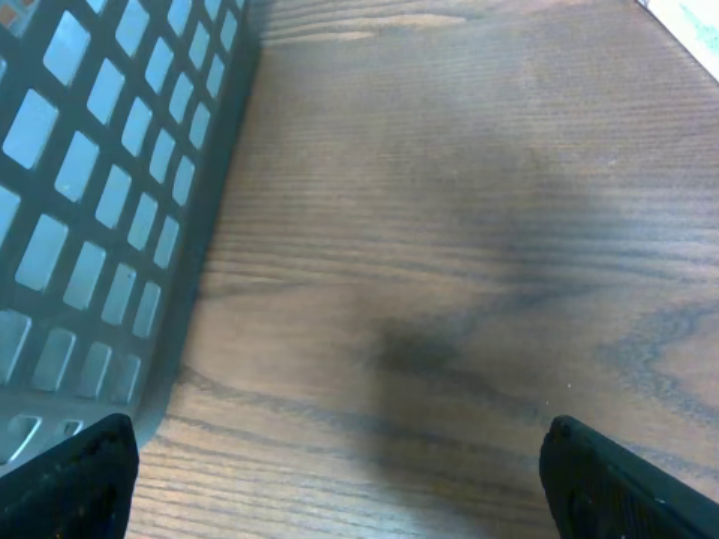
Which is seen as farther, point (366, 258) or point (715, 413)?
point (366, 258)

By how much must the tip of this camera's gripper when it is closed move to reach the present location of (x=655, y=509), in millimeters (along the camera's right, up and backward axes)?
(44, 3, 31)

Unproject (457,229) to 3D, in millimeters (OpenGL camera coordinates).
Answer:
(52, 21, -261)

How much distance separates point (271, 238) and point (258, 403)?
9.6cm

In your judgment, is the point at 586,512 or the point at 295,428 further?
the point at 295,428

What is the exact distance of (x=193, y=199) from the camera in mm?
272

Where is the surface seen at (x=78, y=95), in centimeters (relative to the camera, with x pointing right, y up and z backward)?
(-10.5, 6.5, -17.5)

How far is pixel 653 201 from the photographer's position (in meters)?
0.24

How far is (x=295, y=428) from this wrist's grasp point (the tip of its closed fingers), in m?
0.16

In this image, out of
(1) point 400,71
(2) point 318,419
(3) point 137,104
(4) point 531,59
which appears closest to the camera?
(3) point 137,104

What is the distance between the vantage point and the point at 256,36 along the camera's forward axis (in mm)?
361

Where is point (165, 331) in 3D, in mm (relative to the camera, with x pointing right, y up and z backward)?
(-105, -33, -257)

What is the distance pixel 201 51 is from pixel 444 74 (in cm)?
14.4

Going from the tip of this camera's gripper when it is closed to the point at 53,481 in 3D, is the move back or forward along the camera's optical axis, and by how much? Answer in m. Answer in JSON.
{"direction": "back", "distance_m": 0.028}

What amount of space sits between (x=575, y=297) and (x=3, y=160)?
23.5cm

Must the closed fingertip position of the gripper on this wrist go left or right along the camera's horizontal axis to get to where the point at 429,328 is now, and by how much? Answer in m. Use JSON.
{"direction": "right", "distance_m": 0.040}

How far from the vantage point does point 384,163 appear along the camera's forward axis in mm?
289

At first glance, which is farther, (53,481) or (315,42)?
(315,42)

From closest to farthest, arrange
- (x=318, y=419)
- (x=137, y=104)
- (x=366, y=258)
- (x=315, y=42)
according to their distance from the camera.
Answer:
(x=137, y=104), (x=318, y=419), (x=366, y=258), (x=315, y=42)

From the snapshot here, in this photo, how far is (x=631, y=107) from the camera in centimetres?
26.1

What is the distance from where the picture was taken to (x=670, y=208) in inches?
9.32

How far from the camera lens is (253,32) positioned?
358mm

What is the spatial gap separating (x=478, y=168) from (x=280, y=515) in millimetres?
206

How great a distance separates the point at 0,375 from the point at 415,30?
299mm

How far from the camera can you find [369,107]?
30.8 cm

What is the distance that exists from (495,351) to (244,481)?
0.456 feet

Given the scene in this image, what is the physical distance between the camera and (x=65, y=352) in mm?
179
